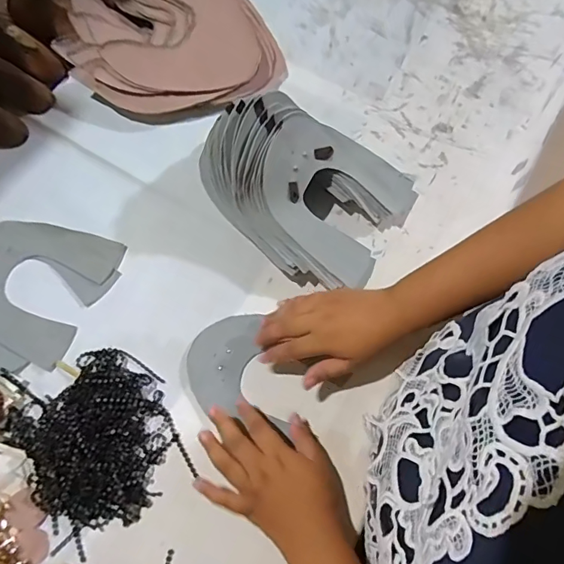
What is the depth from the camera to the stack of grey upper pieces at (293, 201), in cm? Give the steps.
Opposite edges: (204, 144), (374, 259)
Physical span parallel to the image plane ≈ 21.7 cm
Apparent span = sqrt((374 - 204)^2 + (259 - 144)^2) = 205 px
Focal length ≈ 440 px
Depth = focal length * physical span / apparent span = 440 * 21.7 / 205 = 46.6 cm
